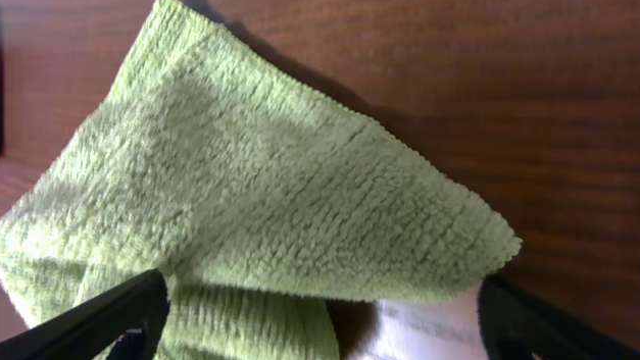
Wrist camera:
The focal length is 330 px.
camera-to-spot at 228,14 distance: 6 in.
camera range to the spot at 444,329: 4 in.
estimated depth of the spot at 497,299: 3 in.
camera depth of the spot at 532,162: 4 in.
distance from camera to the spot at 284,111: 5 in.
